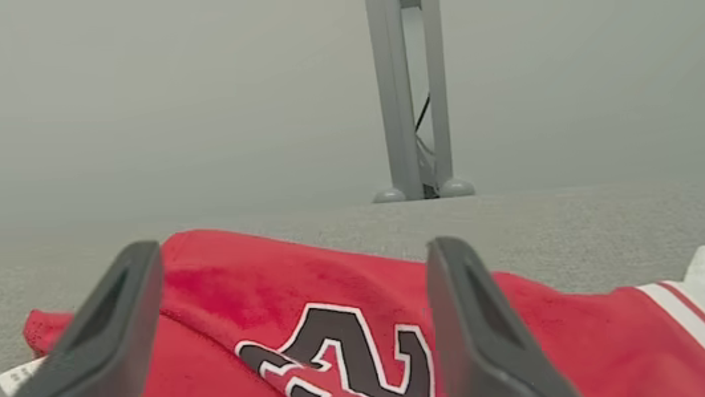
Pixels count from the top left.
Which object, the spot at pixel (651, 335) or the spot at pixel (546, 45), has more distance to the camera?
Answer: the spot at pixel (546, 45)
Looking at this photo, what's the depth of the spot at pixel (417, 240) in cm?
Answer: 40 cm
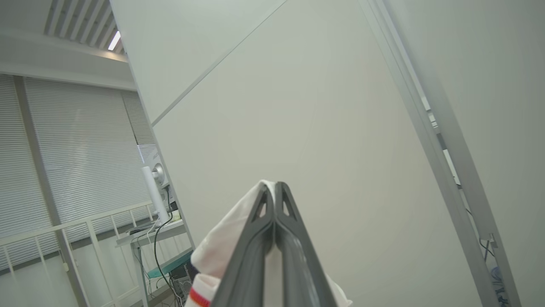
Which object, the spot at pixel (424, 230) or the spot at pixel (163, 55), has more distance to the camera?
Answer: the spot at pixel (163, 55)
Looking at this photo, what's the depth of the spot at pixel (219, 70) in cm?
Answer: 76 cm
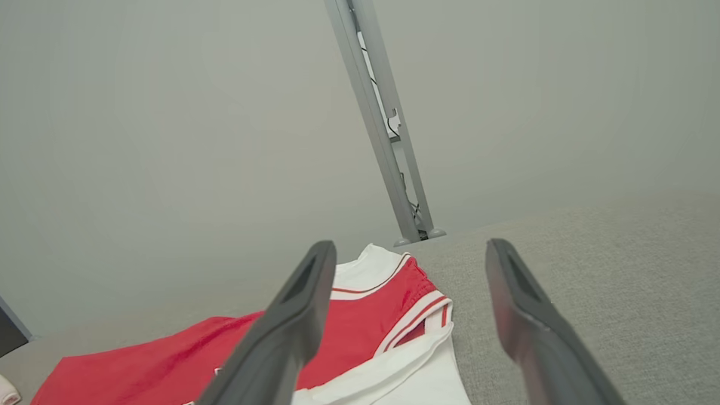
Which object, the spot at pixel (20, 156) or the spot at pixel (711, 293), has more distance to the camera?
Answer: the spot at pixel (20, 156)
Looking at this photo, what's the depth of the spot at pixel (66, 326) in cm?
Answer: 94 cm
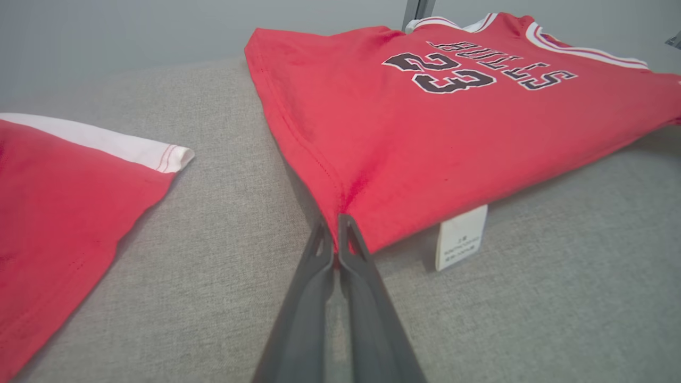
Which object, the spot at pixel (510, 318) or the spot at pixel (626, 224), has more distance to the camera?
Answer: the spot at pixel (626, 224)
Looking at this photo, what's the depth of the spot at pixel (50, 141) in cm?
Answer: 17 cm
